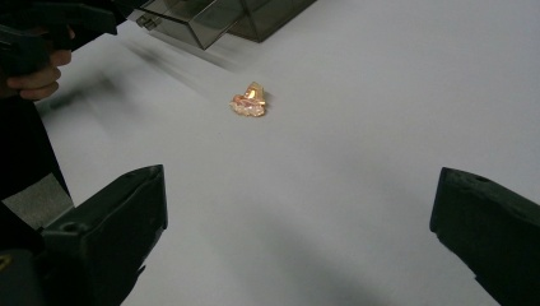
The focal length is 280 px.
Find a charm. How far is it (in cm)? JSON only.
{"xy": [246, 105], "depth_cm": 24.4}
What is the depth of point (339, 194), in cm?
17.0
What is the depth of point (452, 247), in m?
0.081
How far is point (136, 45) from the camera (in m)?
0.430
